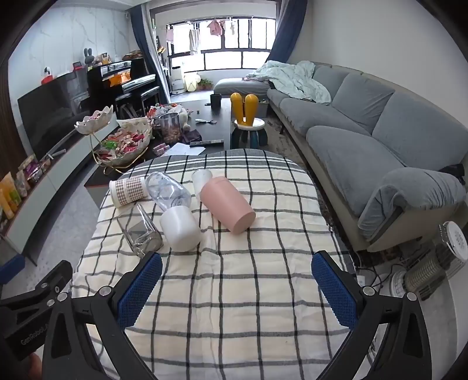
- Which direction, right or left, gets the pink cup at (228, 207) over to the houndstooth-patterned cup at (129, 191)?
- left
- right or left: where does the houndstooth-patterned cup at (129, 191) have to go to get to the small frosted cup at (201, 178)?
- right
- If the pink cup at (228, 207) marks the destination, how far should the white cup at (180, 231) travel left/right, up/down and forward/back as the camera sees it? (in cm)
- right by 8.3 cm / up by 4.0 cm / forward by 4.0 cm
